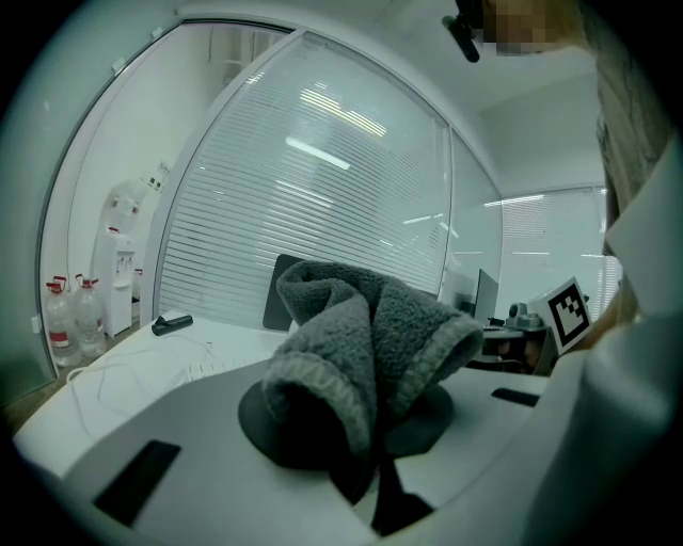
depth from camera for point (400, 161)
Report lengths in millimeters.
That's 689 millimeters.
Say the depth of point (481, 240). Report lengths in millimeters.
That's 1107 millimeters.
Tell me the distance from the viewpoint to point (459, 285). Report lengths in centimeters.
96.1 centimeters or so.
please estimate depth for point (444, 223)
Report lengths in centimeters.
Roughly 84.4 centimeters.
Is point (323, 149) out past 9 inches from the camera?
Yep.
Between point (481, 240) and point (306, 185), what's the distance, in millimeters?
Around 1449 millimeters.
